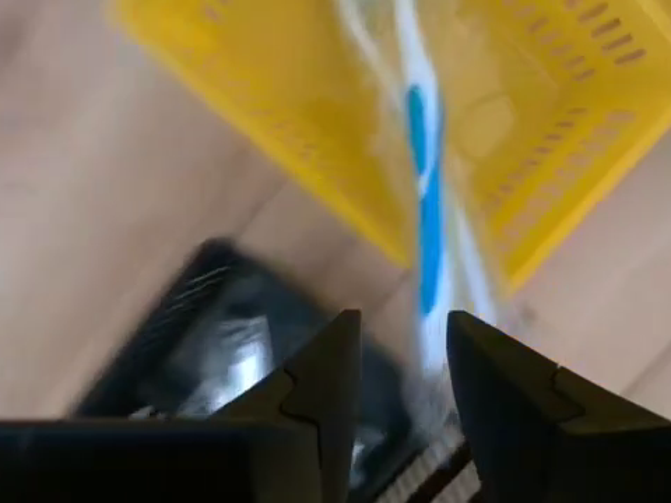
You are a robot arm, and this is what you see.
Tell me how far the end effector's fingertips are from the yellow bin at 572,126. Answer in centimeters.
12 centimetres

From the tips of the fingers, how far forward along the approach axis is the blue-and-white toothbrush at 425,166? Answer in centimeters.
5 centimetres

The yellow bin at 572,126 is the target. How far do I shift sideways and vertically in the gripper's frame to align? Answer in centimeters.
7 centimetres right, 4 centimetres up

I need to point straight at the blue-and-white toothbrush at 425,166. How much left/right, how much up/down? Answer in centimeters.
1 centimetre to the right, 3 centimetres up

